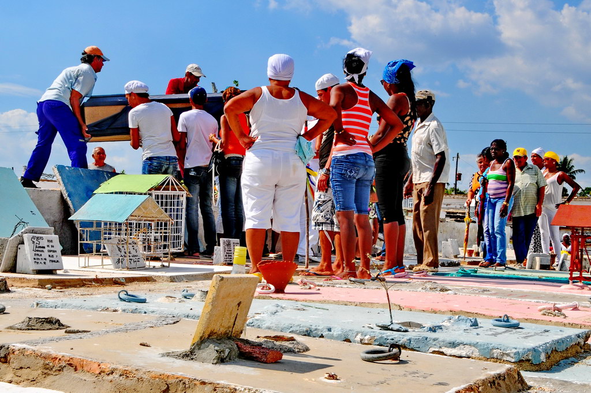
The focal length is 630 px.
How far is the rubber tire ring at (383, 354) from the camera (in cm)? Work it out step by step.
Edge pixels: (360, 354), (401, 352)
Physical span ≈ 16.8 cm
Span in the image = √((401 - 360)² + (354 - 352)²) = 41 px
Depth = focal length × physical span / span in the image = 630 × 16.8 / 41 = 258.1 cm
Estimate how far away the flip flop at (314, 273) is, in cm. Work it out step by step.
Edge pixels: (299, 272), (333, 273)
Physical span ≈ 34.5 cm
Span in the image = √((333 - 299)² + (273 - 272)²) = 34 px
Depth = focal length × physical span / span in the image = 630 × 34.5 / 34 = 639.3 cm
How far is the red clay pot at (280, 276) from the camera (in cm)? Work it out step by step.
Edge pixels: (258, 266), (297, 266)
Physical span ≈ 30.3 cm
Span in the image = 297 - 258 = 39 px
Depth = focal length × physical span / span in the image = 630 × 30.3 / 39 = 489.5 cm
